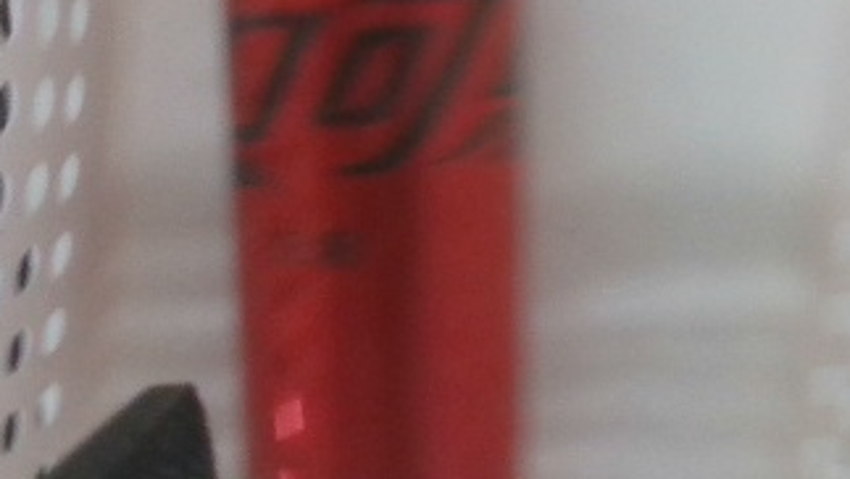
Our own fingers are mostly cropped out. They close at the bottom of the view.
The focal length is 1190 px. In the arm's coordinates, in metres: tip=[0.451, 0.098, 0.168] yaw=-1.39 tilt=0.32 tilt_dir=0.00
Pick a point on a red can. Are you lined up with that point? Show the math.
Red can: pixel (375, 211)
Where the gripper would land: (514, 281)
Gap right in the image ≈ -0.025 m
Gap up in the image ≈ 0.020 m
Image right, in the arm's axes = (cos(yaw), sin(yaw)) = (cos(-1.39), sin(-1.39)) = (0.180, -0.984)
Image up, in the arm's axes = (-sin(yaw), cos(yaw)) = (0.984, 0.180)
Move = gap right * image right + gap up * image up = -0.025 * (0.180, -0.984) + 0.020 * (0.984, 0.180) = (0.015, 0.028) m
Goal = tip + move = (0.451, 0.098) + (0.015, 0.028) = (0.466, 0.126) m
Length of the move = sqrt(0.015^2 + 0.028^2) = 0.032 m
Lined up (within 0.02 m)? 0.032 >= 0.02, so no
